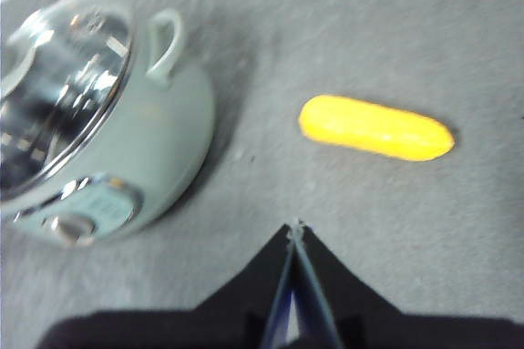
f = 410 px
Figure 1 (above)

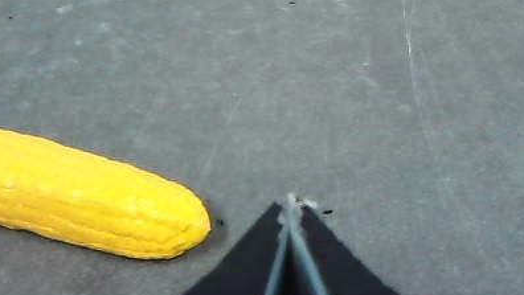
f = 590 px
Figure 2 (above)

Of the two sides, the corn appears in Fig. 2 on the left.
